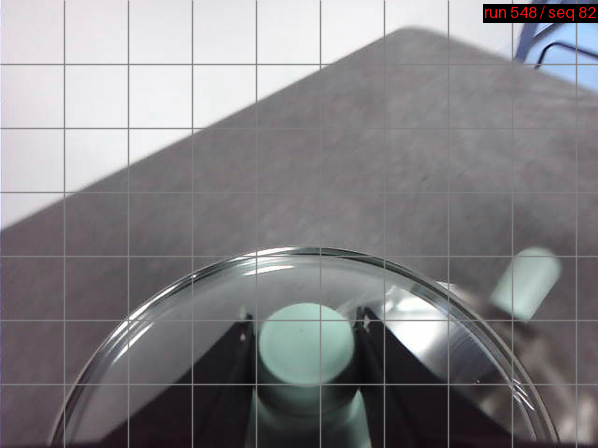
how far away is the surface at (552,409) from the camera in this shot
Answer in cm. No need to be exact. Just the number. 29
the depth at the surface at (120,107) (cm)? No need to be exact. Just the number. 51
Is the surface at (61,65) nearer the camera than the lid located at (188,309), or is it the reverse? lid located at (188,309)
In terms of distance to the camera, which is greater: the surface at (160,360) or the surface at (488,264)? surface at (488,264)
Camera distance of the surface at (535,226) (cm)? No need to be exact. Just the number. 49
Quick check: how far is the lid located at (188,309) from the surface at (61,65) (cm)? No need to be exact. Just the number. 38
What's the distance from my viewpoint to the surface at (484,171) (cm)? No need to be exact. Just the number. 55
